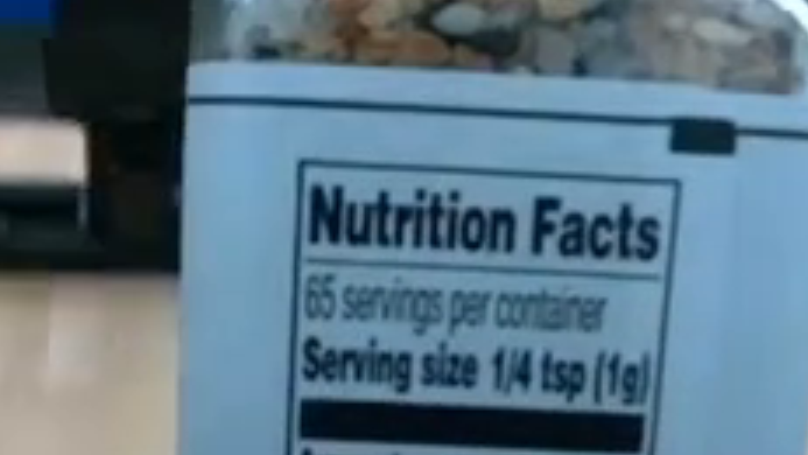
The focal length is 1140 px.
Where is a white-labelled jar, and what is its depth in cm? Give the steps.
Location: (501, 425)
Opposite edges: (184, 380), (806, 391)
Apparent span = √((806 − 184)² + (391 − 380)²) = 622 px
Real span ≈ 4.1 cm
Depth = focal length × real span ÷ apparent span = 1140 × 4.1 ÷ 622 = 7.5 cm
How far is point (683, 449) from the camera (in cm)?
7.5
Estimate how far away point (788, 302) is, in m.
0.07
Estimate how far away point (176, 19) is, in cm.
51.4
